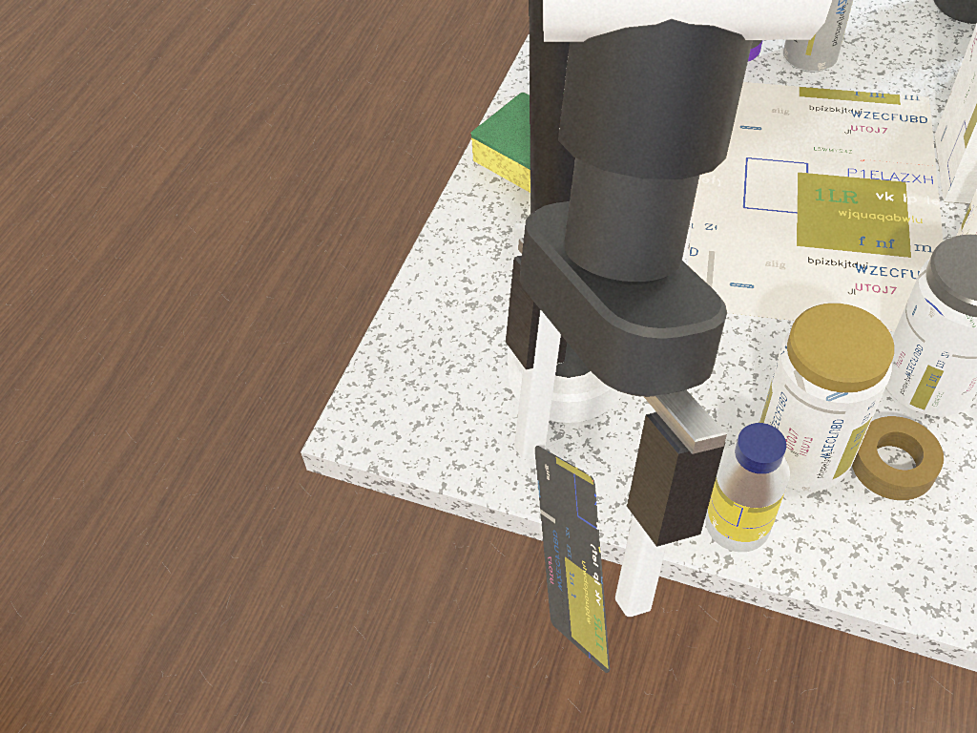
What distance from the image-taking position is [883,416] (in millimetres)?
790

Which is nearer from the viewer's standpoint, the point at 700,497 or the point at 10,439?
the point at 700,497

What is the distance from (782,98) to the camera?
101.3 centimetres

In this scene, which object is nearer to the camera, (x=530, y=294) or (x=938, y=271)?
(x=530, y=294)

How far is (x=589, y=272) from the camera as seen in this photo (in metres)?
0.348

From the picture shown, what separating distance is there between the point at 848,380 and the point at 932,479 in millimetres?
142

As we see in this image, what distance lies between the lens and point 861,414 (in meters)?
0.676

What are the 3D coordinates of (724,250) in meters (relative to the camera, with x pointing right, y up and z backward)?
(0.201, 0.099, -0.898)

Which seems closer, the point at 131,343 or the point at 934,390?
the point at 934,390

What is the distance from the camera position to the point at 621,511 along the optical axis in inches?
29.60

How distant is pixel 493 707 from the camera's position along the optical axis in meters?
1.283

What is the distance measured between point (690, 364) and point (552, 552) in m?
0.155

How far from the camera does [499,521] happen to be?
771 millimetres

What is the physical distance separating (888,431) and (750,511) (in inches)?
5.86

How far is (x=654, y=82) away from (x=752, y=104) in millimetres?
761

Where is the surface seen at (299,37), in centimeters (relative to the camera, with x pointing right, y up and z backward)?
(-38.0, 65.9, -211.6)

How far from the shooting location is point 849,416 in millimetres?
674

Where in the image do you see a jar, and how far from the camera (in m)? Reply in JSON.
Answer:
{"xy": [827, 390], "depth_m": 0.662}
